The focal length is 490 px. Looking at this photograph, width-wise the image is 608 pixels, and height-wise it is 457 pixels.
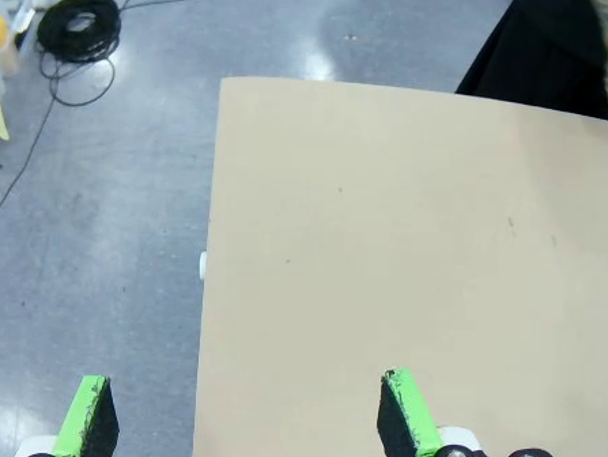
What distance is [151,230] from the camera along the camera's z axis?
4.575 feet

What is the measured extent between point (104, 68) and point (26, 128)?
35.9 centimetres

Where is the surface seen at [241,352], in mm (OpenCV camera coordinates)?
(-54, 110, 424)

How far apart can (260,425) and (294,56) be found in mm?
1535

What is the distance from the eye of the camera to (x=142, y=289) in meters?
1.32

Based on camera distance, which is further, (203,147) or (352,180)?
(203,147)

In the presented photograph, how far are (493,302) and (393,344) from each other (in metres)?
0.12

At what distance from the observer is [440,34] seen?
1867 mm

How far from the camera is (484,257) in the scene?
498 mm

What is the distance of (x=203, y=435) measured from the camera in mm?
383

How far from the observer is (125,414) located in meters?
1.16

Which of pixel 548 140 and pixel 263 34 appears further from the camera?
pixel 263 34

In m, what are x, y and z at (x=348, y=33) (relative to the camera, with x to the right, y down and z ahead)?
(0.185, -0.748, 1.798)

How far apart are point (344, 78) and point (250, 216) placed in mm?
1324

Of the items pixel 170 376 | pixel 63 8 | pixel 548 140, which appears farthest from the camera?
pixel 63 8

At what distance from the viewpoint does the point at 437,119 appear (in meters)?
0.57

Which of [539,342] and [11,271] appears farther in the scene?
[11,271]

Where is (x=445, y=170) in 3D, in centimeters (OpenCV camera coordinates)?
(16.0, -6.5, 53.9)

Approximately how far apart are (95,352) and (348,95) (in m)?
1.02

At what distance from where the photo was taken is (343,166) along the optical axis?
1.720ft

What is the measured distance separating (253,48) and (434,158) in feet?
4.41

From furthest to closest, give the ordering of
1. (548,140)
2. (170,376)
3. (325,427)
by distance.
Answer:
(170,376) > (548,140) > (325,427)

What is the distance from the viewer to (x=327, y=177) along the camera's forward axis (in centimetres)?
51.5
